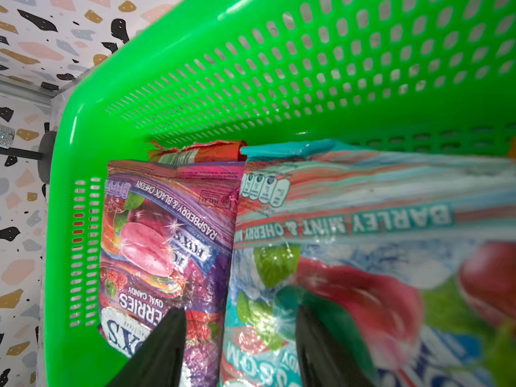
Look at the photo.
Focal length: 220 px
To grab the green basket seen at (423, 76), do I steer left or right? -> Right.
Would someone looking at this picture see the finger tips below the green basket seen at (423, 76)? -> Yes.
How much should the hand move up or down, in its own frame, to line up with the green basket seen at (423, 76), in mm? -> Up by 88 millimeters.
